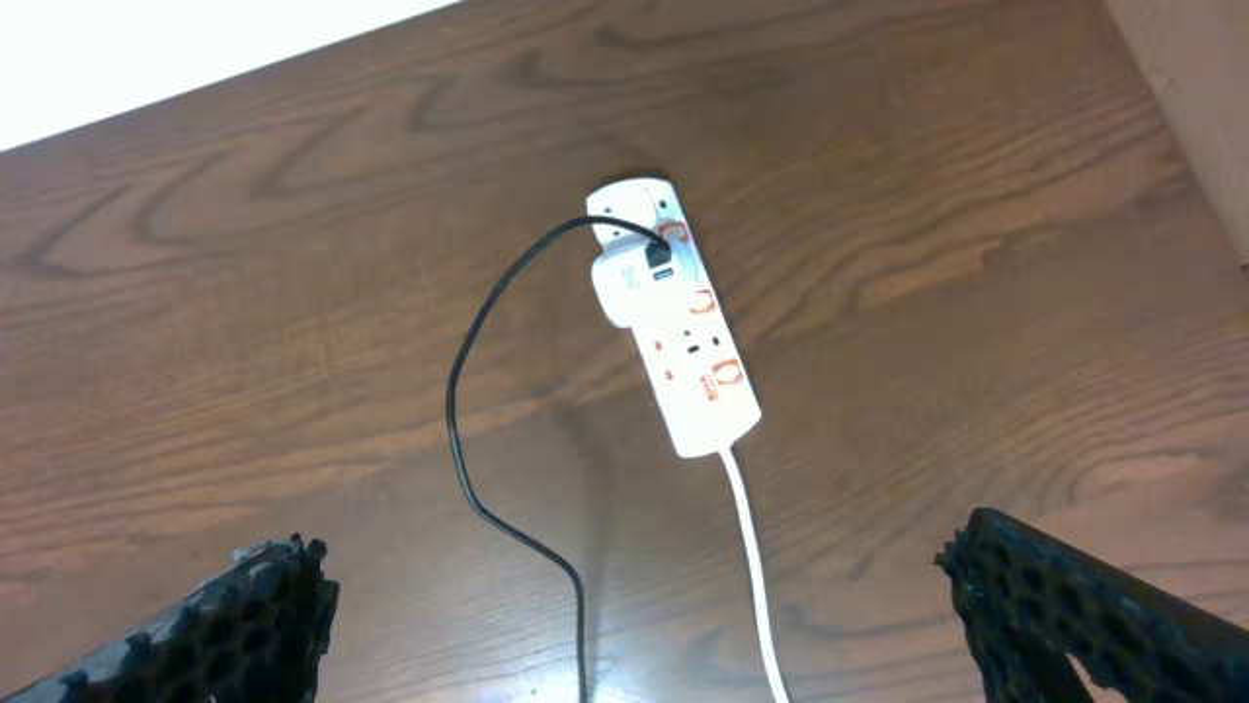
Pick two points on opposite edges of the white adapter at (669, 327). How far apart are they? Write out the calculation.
True span ~ 20.6 cm
Edges: (614, 185), (718, 450)
Span in the image = sqrt((718 - 614)**2 + (450 - 185)**2) = 285 px
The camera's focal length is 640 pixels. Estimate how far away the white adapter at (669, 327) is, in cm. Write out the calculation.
Distance from the camera = focal length * true span / span in the image = 640 * 20.6 / 285 = 46.3 cm
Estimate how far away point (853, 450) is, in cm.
45.9
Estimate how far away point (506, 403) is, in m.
0.475
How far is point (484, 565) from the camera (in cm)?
45.8
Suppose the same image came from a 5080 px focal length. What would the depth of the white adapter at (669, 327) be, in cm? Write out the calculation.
Distance from the camera = focal length * true span / span in the image = 5080 * 20.6 / 285 = 367.2 cm
